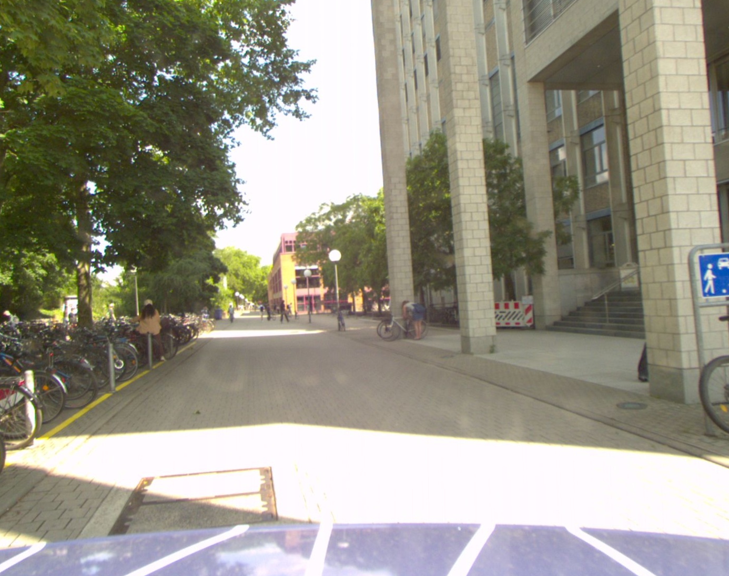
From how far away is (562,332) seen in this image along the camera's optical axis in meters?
16.6

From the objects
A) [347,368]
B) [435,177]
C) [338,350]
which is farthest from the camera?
[435,177]

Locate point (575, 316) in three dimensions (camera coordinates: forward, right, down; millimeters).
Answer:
(17471, 7320, 989)

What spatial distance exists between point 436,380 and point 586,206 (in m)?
18.9

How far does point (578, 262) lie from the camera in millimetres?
24248

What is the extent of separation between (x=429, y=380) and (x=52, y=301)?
38.8 m

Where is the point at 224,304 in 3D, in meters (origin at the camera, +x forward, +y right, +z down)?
(68.24, -20.54, 2.47)

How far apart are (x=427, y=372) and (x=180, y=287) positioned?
36.2 metres

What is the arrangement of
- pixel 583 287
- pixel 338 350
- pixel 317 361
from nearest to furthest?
pixel 317 361 → pixel 338 350 → pixel 583 287

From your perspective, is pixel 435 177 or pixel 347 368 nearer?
pixel 347 368

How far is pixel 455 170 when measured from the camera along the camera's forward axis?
11078 mm

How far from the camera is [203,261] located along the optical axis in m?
50.8

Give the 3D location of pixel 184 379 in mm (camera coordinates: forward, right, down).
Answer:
(9874, -3839, 1927)

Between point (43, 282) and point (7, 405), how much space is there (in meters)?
27.6

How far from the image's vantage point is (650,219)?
5.97 m

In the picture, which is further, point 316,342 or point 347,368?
point 316,342

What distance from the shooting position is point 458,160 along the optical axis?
36.0 ft

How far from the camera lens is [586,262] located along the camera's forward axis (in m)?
24.3

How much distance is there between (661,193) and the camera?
5785 millimetres

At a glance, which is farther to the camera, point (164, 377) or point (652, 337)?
point (164, 377)

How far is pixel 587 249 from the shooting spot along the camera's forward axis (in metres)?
24.4

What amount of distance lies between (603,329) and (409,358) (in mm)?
6743

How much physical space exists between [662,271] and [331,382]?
219 inches
